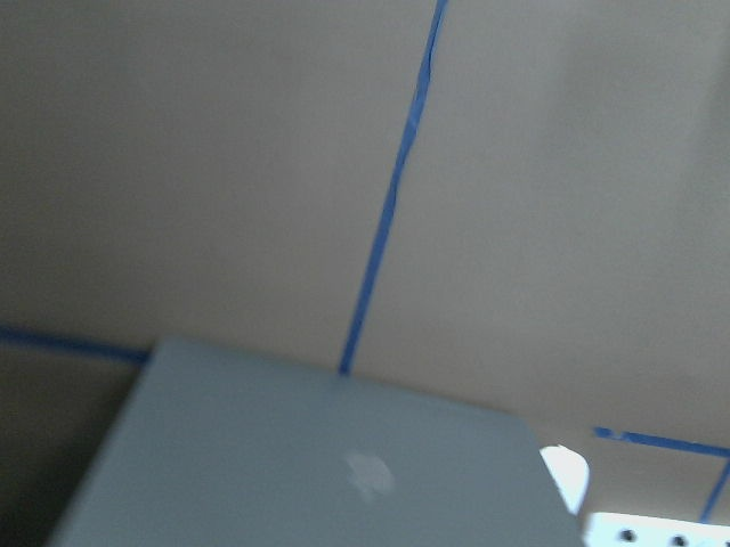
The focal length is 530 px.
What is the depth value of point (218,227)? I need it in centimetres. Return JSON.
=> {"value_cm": 37.5}
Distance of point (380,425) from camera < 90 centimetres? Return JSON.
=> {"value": true}
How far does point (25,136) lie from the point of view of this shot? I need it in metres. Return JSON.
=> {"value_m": 0.341}
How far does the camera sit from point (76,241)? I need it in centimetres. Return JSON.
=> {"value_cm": 36.2}
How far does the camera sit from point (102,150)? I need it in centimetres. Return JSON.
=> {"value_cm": 35.0}
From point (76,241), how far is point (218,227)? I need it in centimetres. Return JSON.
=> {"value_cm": 9.5}
